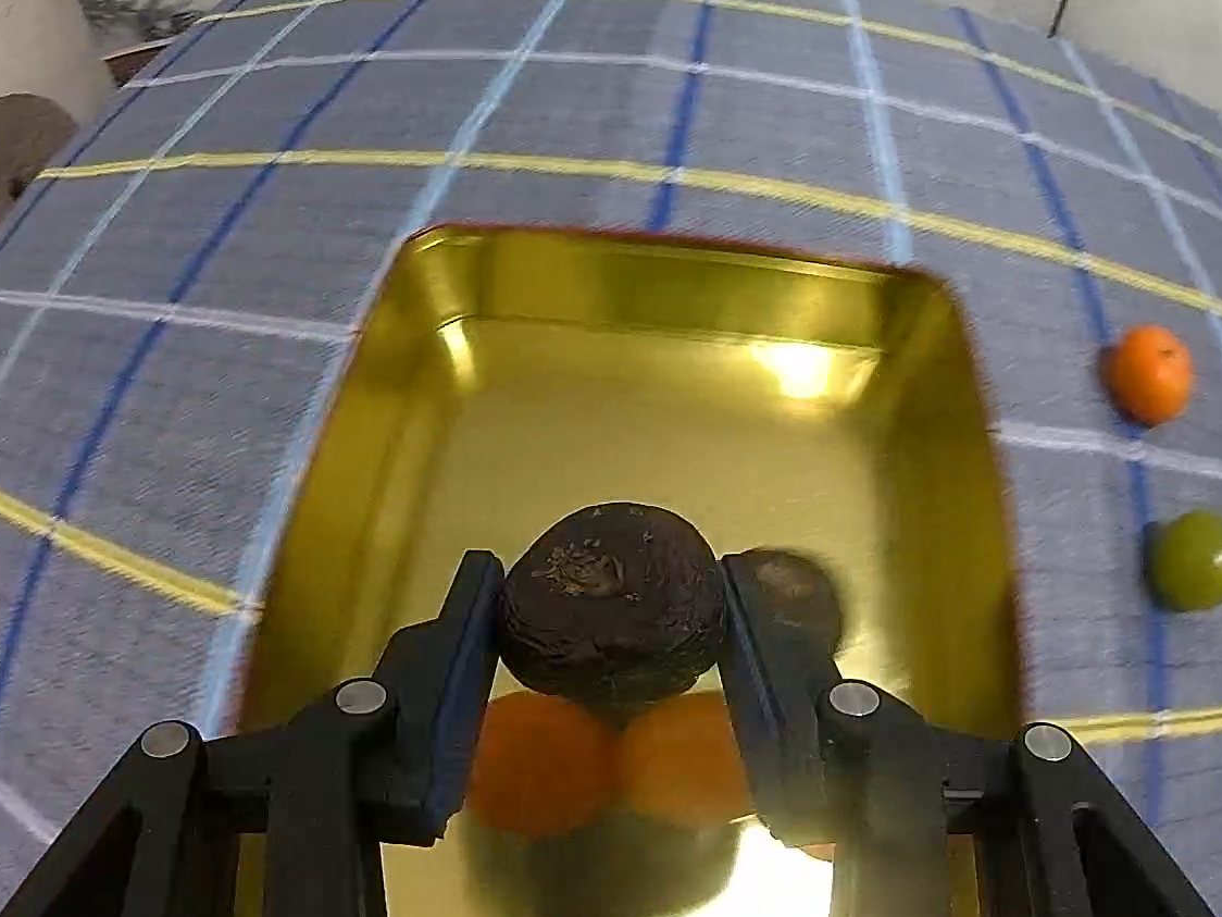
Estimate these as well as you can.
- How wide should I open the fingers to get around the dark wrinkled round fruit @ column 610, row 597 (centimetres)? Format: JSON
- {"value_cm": 3.9}
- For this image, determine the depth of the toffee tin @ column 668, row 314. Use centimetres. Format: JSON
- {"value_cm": 22.3}
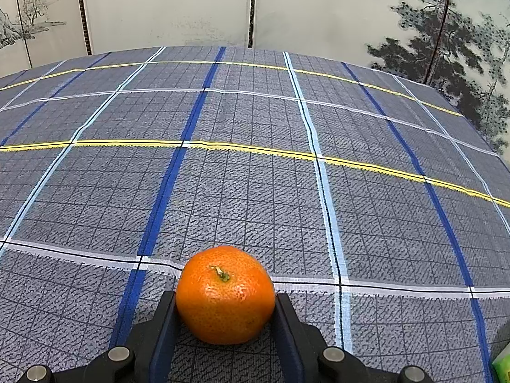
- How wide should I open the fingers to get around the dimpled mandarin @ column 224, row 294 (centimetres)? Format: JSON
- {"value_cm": 3.8}
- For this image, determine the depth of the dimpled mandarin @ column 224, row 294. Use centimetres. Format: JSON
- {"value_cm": 9.9}
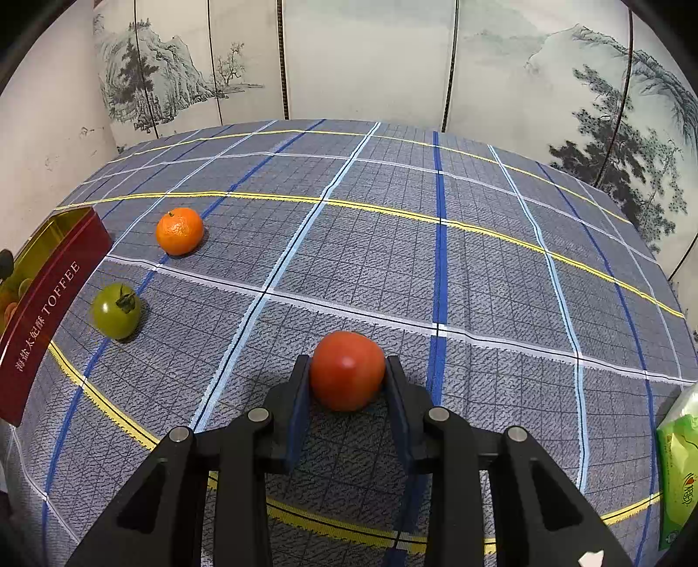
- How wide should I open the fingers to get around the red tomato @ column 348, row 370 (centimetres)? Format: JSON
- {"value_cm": 3.0}
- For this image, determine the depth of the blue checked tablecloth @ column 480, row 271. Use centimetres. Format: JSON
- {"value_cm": 17.2}
